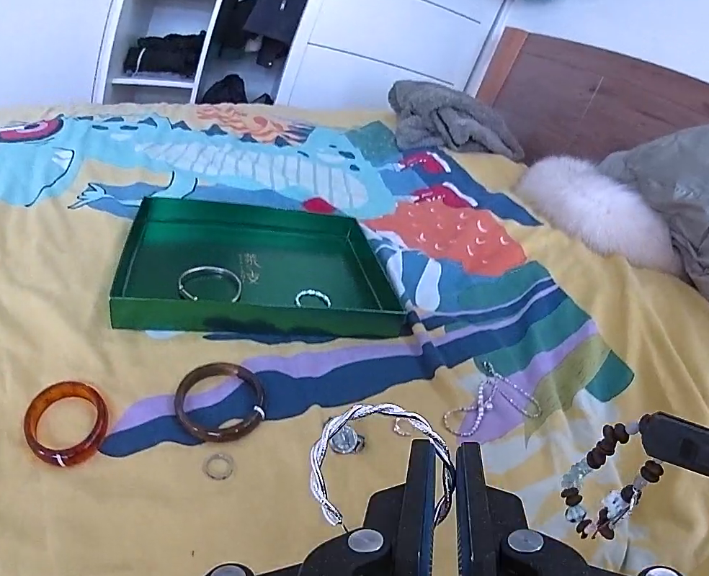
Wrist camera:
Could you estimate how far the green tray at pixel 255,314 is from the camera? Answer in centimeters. 41.4 centimeters.
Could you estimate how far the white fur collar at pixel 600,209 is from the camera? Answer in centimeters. 60.1 centimeters.
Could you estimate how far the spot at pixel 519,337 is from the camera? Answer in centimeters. 50.6 centimeters.
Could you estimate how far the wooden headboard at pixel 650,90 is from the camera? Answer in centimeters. 82.8 centimeters.
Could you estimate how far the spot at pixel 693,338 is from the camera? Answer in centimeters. 39.9 centimeters.
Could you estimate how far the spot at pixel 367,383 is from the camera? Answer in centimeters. 40.7 centimeters.
